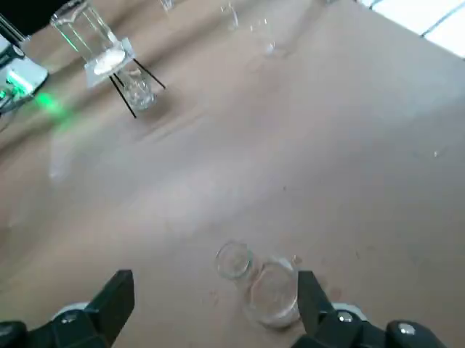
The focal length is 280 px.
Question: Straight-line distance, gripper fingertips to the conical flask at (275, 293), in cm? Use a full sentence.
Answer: The conical flask at (275, 293) lies roughly 24.6 centimeters from the fingertips.

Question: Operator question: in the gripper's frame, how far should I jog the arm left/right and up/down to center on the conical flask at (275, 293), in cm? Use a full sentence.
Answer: It's 6.3 centimeters to the right and 12.7 centimeters down in the gripper's frame.

